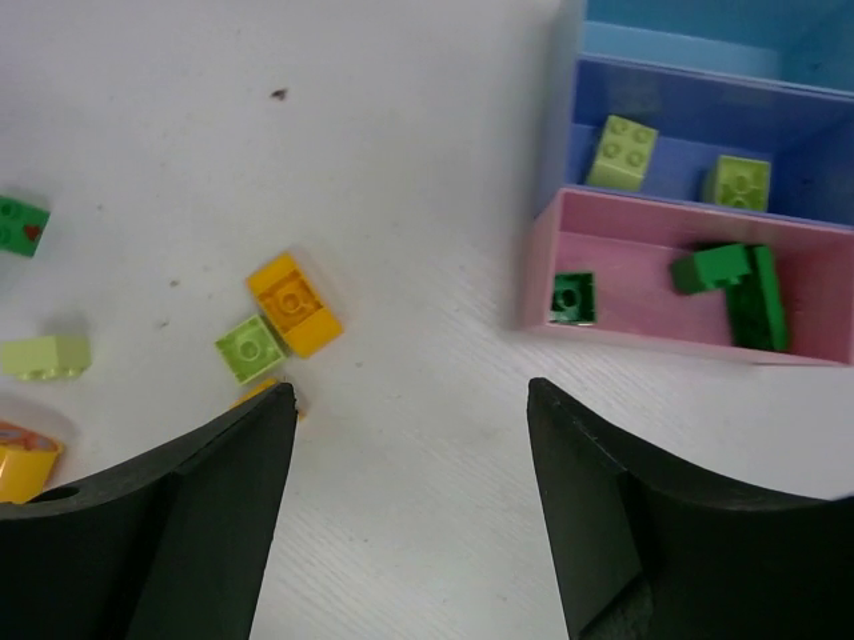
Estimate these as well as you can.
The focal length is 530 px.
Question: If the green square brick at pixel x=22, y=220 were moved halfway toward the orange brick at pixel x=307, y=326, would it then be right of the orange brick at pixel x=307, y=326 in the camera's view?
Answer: No.

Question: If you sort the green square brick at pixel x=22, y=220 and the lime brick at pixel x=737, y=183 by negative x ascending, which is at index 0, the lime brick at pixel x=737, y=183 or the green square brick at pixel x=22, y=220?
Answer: The lime brick.

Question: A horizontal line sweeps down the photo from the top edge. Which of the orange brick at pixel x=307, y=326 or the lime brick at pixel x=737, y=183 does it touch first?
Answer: The lime brick.

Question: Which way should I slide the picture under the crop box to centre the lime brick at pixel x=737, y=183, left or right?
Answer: Left.

